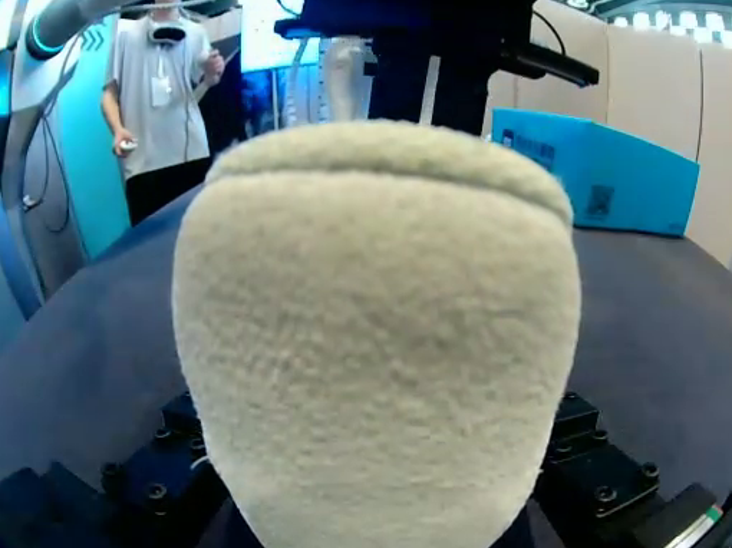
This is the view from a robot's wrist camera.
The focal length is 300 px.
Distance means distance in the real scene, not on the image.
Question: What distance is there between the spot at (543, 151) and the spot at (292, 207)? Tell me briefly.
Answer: Roughly 47.3 cm in a straight line.

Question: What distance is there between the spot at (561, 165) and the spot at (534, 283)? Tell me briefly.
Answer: Roughly 41.3 cm in a straight line.

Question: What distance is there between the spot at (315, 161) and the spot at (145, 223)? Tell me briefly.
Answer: Roughly 48.8 cm in a straight line.

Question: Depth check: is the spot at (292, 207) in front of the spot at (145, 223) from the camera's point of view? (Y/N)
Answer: Y

